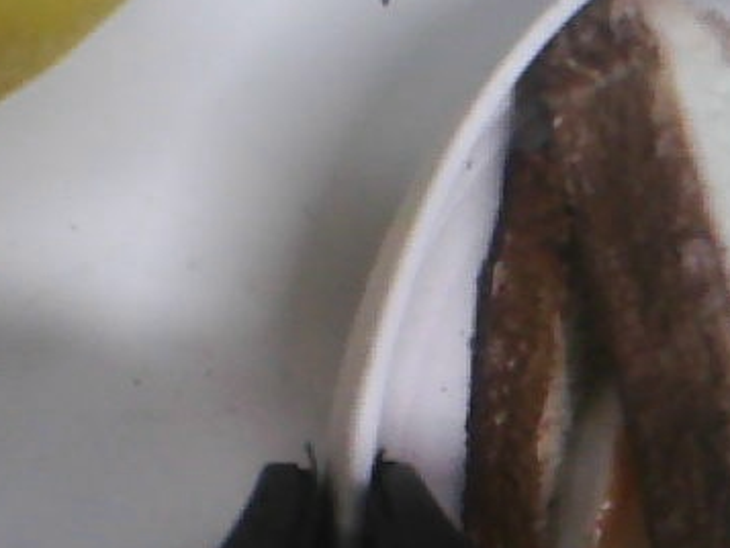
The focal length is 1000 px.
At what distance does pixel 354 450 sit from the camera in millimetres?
114

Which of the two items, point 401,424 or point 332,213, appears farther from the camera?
point 332,213

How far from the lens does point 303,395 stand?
167 millimetres

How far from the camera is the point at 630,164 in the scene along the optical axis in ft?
0.467

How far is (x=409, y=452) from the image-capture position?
5.53 inches

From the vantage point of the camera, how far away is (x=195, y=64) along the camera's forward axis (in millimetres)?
160

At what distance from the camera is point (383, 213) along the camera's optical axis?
0.606 feet

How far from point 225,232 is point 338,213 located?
25 millimetres

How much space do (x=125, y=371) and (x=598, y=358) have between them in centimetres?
6.9

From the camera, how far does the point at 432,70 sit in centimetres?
19.9

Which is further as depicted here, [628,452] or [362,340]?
[628,452]

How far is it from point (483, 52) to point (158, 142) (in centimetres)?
8.4

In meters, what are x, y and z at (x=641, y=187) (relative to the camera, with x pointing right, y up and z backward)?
(0.038, 0.012, -0.141)

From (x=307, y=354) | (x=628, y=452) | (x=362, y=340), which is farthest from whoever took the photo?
(x=307, y=354)

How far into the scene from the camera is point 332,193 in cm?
17.7

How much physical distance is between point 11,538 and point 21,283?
3.4 centimetres

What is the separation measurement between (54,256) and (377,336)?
0.051 meters

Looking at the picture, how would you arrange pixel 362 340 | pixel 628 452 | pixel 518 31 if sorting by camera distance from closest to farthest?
1. pixel 362 340
2. pixel 628 452
3. pixel 518 31

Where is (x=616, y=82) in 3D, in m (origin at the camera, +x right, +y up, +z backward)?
(0.036, 0.027, -0.145)

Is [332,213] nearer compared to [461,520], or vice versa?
[461,520]

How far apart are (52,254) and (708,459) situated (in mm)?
93

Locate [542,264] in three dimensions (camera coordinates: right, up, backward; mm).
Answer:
(27, 1, -151)

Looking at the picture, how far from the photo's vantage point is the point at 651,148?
14.1 cm
